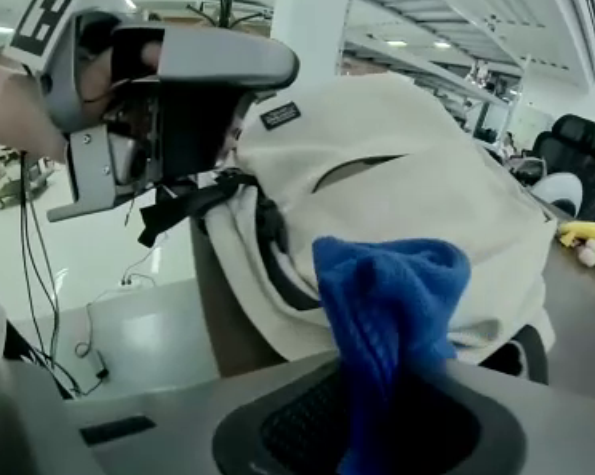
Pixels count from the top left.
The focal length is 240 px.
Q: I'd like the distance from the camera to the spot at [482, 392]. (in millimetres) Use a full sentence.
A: The spot at [482, 392] is at a depth of 51 mm.
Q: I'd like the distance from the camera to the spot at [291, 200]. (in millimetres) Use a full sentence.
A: The spot at [291, 200] is at a depth of 190 mm.
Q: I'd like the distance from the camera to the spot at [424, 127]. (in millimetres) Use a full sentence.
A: The spot at [424, 127] is at a depth of 230 mm.
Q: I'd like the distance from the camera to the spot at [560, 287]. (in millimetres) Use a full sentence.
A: The spot at [560, 287] is at a depth of 177 mm.
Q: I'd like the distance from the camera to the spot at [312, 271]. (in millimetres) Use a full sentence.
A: The spot at [312, 271] is at a depth of 157 mm.
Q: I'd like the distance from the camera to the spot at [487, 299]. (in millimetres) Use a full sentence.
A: The spot at [487, 299] is at a depth of 116 mm.
